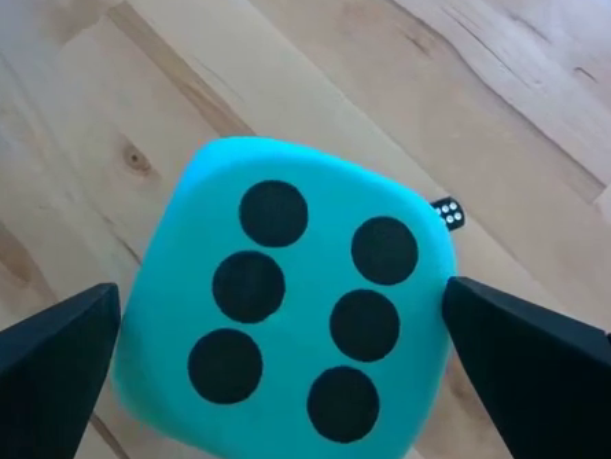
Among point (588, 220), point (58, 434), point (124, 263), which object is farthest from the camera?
point (588, 220)

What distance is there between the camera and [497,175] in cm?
21.3

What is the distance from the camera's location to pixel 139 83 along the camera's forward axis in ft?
0.652

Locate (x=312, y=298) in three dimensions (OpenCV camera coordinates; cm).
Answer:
(0.1, 1.6, 10.6)

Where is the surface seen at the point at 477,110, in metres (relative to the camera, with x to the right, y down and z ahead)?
(0.079, -0.055, 0.219)

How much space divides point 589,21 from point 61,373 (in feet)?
0.903

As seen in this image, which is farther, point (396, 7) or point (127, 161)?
point (396, 7)

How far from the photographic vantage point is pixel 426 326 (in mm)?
111

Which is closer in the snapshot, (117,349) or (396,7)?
(117,349)

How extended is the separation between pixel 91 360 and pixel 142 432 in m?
0.102

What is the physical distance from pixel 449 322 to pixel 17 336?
0.307 ft

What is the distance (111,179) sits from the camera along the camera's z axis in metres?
0.188

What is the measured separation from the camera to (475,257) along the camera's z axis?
0.204 meters

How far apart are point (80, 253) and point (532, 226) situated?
0.650 ft

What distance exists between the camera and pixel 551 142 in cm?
22.0

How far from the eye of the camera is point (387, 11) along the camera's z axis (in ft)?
0.733

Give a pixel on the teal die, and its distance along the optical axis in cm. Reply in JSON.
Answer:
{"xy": [286, 327], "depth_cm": 10.4}

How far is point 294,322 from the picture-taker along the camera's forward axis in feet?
0.344
